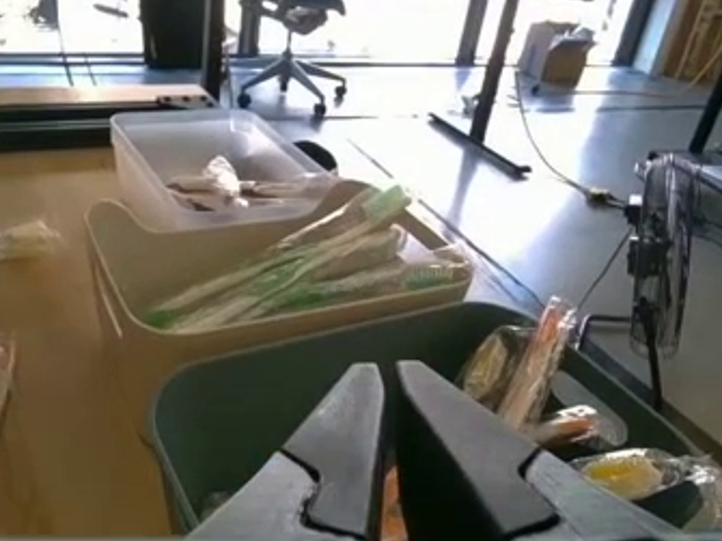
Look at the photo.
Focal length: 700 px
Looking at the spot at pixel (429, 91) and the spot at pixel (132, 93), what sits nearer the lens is the spot at pixel (132, 93).
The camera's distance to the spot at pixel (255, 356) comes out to 0.30 metres.
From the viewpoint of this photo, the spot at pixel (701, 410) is 1.84 metres away.
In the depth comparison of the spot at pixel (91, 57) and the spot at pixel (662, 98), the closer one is the spot at pixel (91, 57).
